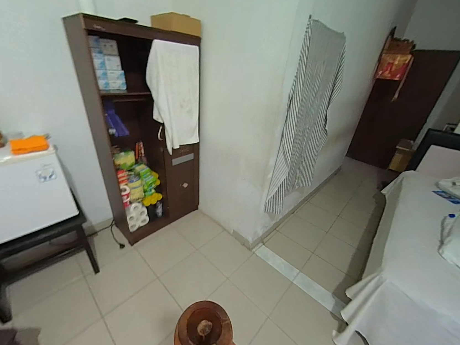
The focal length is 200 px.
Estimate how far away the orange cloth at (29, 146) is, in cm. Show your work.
Endpoints: (9, 148), (48, 141)
Physical size ≈ 21.9 cm
Size in pixels = √((48 − 9)² + (148 − 141)²) = 40 px
Depth = focal length × physical size ÷ size in pixels = 200 × 21.9 ÷ 40 = 109.5 cm
